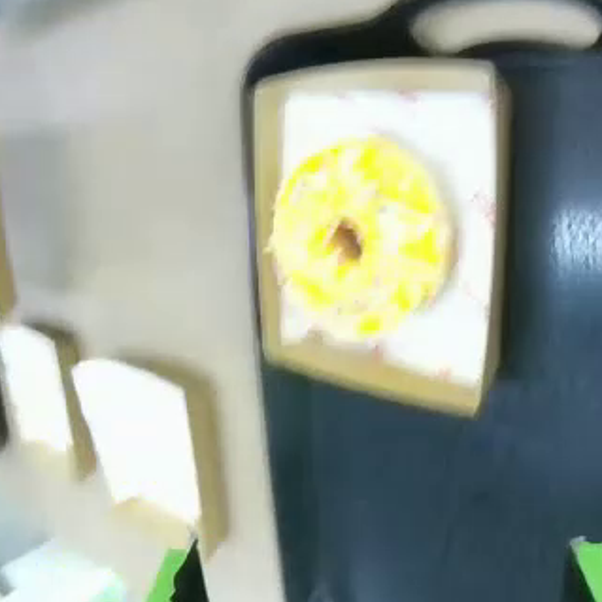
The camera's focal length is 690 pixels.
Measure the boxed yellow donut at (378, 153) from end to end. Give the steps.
True size ≈ 15.1 cm
Edges: (380, 61), (380, 395)
Apparent size = 395 - 61 = 334 px
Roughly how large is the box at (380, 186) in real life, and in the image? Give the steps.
True size ≈ 15.1 cm
Edges: (380, 61), (380, 395)
Apparent size = 395 - 61 = 334 px
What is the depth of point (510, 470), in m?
0.33
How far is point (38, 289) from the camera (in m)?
0.58
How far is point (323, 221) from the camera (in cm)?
30.5
